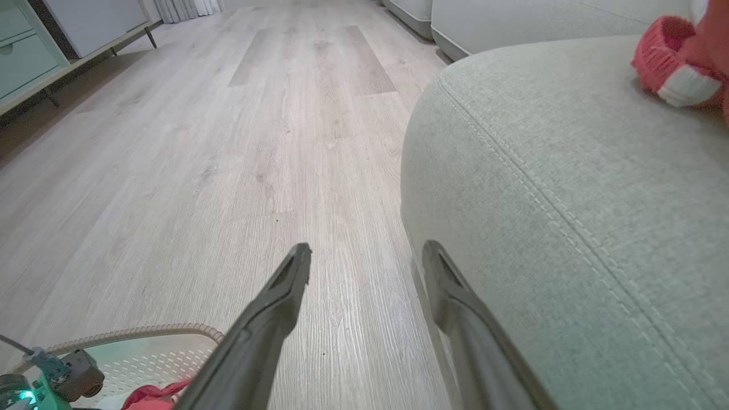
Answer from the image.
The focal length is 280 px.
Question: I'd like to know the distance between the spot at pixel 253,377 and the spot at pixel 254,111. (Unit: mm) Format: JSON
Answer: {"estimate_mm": 1229}

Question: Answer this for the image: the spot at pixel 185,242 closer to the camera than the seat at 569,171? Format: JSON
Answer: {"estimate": false}

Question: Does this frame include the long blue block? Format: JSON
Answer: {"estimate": false}

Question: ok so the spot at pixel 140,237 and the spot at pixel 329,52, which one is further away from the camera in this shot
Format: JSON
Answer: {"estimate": "spot at pixel 329,52"}

